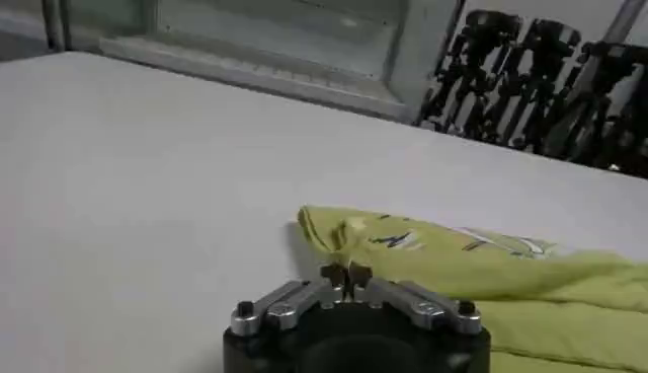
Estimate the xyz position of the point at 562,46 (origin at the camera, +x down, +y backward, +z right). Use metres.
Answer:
(-0.505, -1.158, 0.830)

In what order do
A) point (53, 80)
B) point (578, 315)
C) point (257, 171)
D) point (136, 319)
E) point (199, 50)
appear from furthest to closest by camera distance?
point (199, 50) > point (53, 80) > point (257, 171) > point (578, 315) > point (136, 319)

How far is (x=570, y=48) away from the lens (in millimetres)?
1204

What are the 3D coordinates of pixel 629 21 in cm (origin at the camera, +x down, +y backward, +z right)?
(-78.6, -155.6, 141.9)

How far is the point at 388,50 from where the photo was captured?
1.310 metres

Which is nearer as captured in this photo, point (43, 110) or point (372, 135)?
point (43, 110)

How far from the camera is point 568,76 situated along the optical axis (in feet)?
4.618

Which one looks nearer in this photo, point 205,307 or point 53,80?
point 205,307

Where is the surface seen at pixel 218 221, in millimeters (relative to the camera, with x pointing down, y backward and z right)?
(24, -262, -84)

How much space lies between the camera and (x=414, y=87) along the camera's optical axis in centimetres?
101.5

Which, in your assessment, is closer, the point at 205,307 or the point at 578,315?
the point at 205,307

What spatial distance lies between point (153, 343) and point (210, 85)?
0.469m

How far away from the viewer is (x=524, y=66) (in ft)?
4.081

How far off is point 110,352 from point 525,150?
64.22 inches

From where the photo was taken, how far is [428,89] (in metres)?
0.938

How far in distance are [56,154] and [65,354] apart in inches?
8.04

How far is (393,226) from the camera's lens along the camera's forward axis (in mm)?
287

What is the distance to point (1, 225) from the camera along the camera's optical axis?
0.208m

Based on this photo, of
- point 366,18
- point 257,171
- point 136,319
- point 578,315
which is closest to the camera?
point 136,319

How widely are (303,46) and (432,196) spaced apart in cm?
109.3

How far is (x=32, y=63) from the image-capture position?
1.482 feet

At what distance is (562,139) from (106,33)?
171.3cm

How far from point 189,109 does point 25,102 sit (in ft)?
0.543
